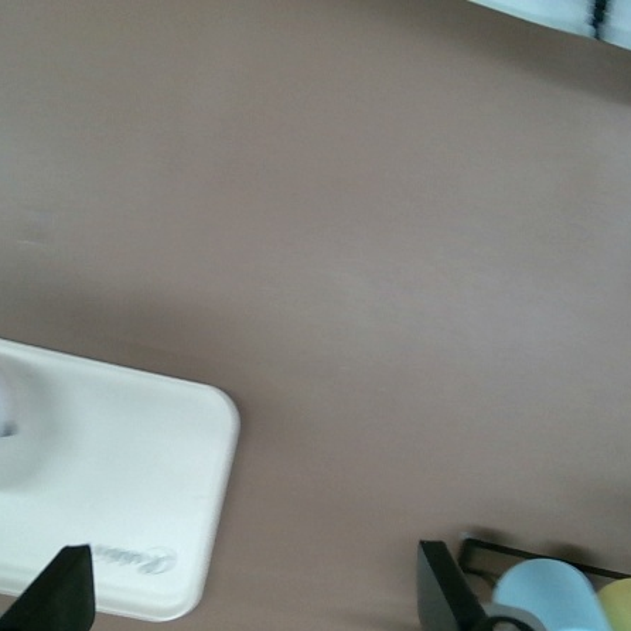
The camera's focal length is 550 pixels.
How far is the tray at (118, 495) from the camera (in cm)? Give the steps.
True size ≈ 22.4 cm
Edges: (16, 593), (65, 353)
Size in the image = √((65 − 16)² + (593 − 353)²) = 245 px
Depth = focal length × true size / size in the image = 550 × 22.4 / 245 = 50.3 cm
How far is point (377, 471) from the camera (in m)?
0.494
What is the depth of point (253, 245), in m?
0.468
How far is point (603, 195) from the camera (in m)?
0.475
